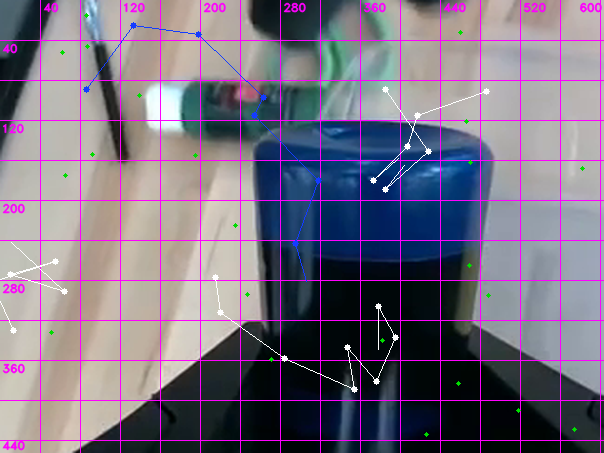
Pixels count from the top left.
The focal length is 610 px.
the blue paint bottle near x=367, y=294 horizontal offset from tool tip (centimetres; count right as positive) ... -0.3
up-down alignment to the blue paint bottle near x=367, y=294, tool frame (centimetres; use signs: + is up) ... 2.4
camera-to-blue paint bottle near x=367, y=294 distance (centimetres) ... 7.6
